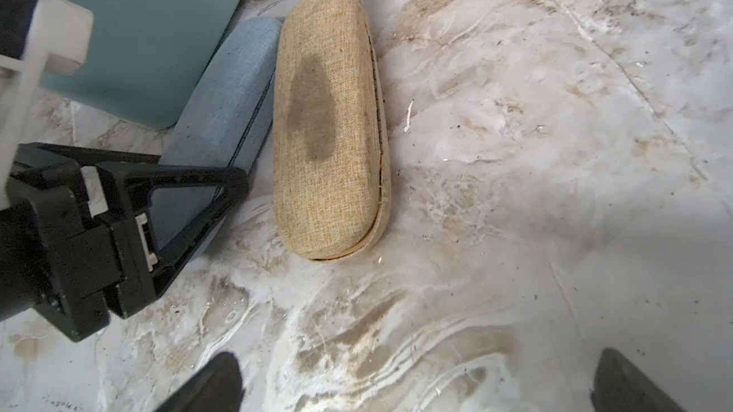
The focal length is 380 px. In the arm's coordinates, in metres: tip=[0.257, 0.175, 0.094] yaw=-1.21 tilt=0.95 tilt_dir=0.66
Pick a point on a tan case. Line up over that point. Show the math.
Tan case: at (333, 173)
Where the gripper would land: (490, 359)
Error right in the picture ≈ -0.065 m
Error up in the picture ≈ 0.076 m
Picture right, in the arm's axes = (cos(yaw), sin(yaw)) = (cos(-1.21), sin(-1.21)) = (0.353, -0.936)
Picture up, in the arm's axes = (-sin(yaw), cos(yaw)) = (0.936, 0.353)
Move = error right × picture right + error up × picture up = -0.065 × (0.353, -0.936) + 0.076 × (0.936, 0.353) = (0.048, 0.088) m
Goal = tip + move = (0.257, 0.175) + (0.048, 0.088) = (0.305, 0.263) m
Length of the move = √(0.048² + 0.088²) = 0.100 m
Lined up before moving (within 0.02 m)? 0.100 ≥ 0.02, so no
